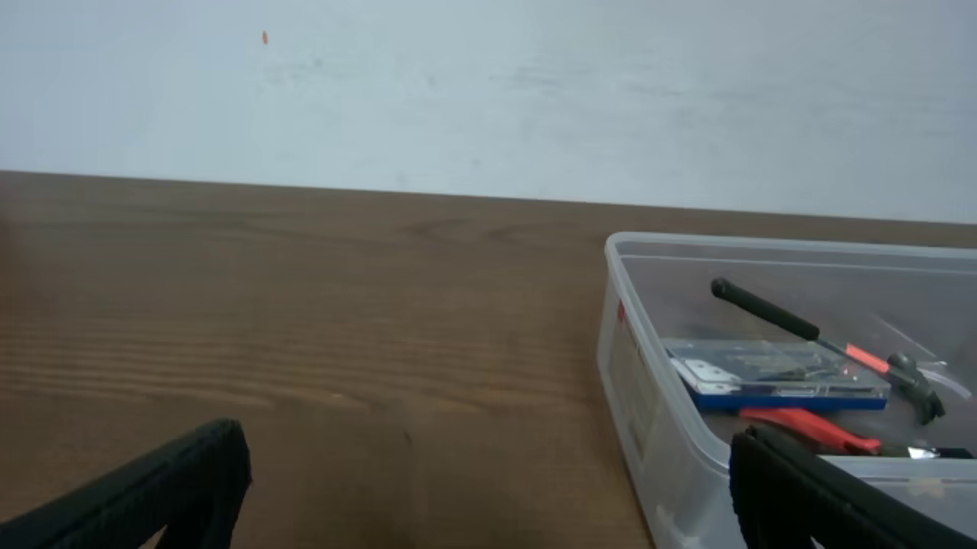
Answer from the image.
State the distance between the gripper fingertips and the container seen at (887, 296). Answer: roughly 40.5 centimetres
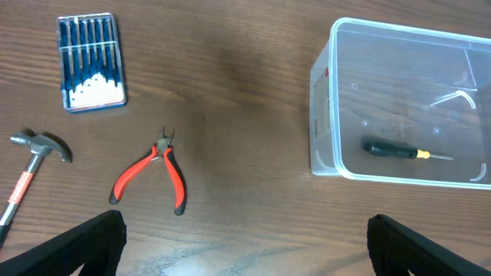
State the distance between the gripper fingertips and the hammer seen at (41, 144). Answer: roughly 30.8 centimetres
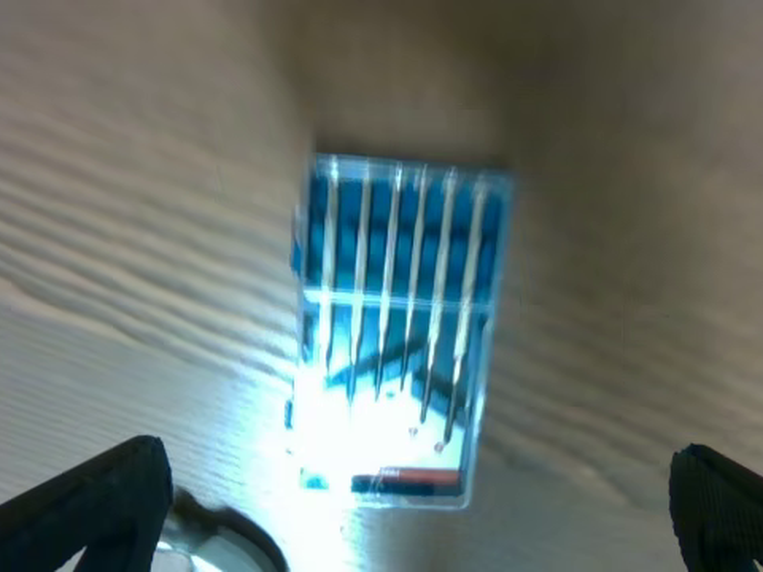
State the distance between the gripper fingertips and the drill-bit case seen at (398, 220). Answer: roughly 10.5 centimetres
